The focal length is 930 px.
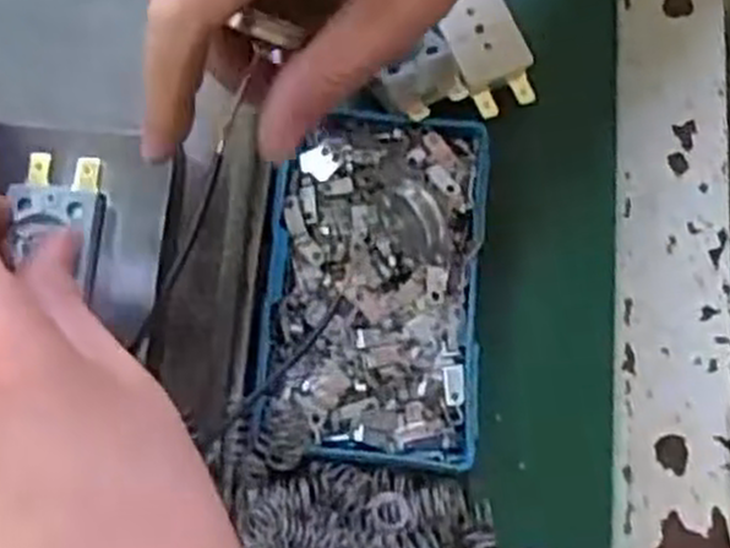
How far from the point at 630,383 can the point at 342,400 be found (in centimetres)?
10.1

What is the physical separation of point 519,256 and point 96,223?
147 mm

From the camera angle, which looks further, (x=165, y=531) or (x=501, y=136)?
(x=501, y=136)

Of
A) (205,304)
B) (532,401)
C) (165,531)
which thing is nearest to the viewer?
(165,531)

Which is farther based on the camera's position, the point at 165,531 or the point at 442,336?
the point at 442,336

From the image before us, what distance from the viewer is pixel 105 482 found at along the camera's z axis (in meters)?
0.172

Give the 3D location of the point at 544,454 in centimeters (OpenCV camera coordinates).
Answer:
(6.0, 5.9, 33.0)

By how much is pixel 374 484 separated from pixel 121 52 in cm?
16.3

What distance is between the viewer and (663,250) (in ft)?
1.116

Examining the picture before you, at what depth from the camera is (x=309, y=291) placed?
12.27 inches

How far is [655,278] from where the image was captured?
13.31 inches

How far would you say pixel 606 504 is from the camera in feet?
1.079

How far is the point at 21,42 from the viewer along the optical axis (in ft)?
0.990

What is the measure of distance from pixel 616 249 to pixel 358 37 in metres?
0.148

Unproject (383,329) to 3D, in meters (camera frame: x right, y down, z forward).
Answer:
(0.006, 0.017, 0.313)

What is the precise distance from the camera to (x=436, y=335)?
1.028 ft

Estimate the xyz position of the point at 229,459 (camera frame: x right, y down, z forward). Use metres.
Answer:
(-0.042, 0.056, 0.290)

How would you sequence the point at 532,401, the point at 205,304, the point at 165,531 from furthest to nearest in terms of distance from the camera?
the point at 532,401 → the point at 205,304 → the point at 165,531

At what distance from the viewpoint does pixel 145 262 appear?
274 mm

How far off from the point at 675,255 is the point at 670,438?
0.062 m

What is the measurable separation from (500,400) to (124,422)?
0.175 metres

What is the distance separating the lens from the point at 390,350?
0.312m
